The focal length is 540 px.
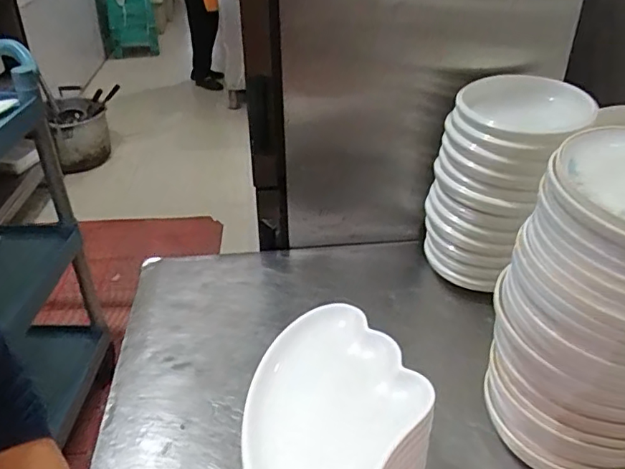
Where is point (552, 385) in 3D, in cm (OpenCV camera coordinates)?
(22.3, 14.0, 50.5)

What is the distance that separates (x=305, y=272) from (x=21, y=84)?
2.795 feet

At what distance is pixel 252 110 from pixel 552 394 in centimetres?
55.7

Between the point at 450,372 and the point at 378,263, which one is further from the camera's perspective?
the point at 378,263

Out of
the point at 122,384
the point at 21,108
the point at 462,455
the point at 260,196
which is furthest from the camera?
the point at 21,108

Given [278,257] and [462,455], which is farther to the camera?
[278,257]

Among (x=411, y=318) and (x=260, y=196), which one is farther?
(x=260, y=196)

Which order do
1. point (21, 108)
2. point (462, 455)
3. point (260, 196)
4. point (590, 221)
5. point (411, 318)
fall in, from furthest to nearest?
point (21, 108)
point (260, 196)
point (411, 318)
point (462, 455)
point (590, 221)

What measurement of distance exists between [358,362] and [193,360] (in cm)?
25.5

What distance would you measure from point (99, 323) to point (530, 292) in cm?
146.7

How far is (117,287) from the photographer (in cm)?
221.7

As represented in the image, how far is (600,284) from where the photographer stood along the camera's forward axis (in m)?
0.428

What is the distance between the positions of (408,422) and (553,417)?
0.479 ft

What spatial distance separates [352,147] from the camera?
1.058 meters

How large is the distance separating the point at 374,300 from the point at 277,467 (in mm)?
369

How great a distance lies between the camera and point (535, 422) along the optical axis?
1.778 feet

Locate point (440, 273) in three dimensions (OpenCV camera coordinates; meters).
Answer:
(0.196, 0.060, 0.831)

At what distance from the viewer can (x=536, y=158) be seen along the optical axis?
0.674 m

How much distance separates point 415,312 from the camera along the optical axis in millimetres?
792

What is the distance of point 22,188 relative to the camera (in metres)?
2.457

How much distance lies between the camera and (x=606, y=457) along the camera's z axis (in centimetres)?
52.1

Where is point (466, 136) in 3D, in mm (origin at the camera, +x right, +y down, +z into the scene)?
(202, -128, 710)

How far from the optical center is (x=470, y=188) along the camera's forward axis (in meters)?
0.730
